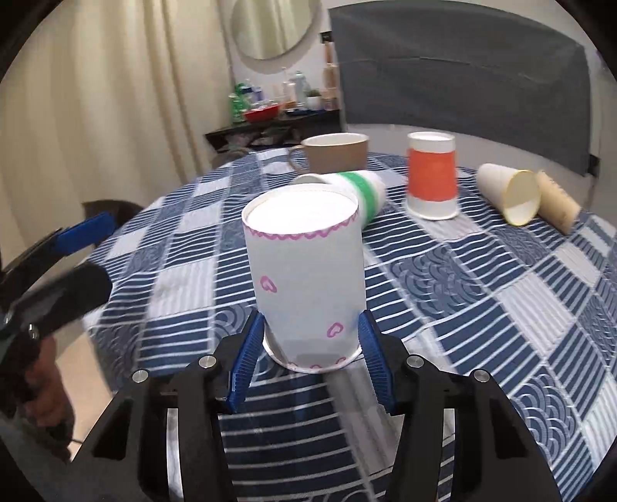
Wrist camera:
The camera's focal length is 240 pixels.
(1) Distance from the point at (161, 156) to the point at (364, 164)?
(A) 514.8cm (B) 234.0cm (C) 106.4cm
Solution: C
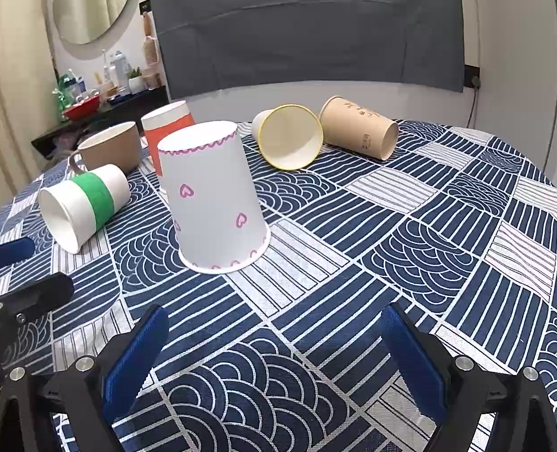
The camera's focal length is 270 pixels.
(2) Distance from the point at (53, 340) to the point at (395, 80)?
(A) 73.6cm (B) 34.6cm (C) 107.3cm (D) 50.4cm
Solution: C
